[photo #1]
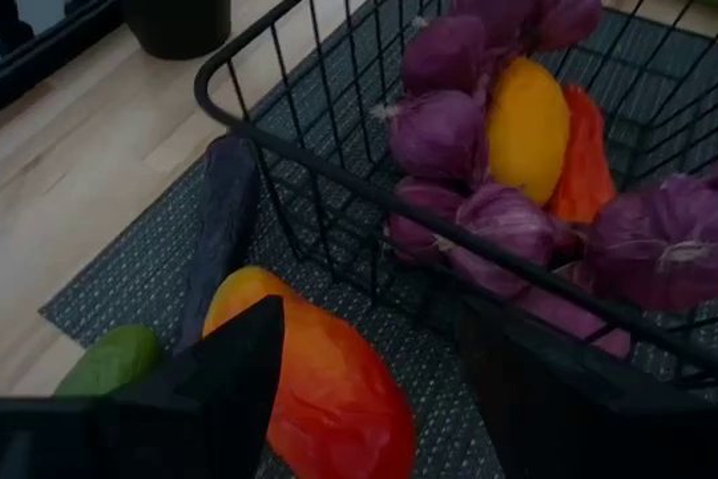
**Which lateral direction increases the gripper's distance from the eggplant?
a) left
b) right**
b

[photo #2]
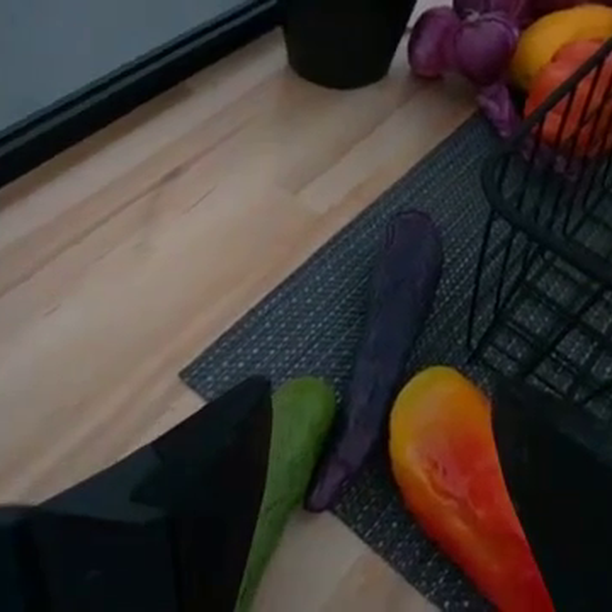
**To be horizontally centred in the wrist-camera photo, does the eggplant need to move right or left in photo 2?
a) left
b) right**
a

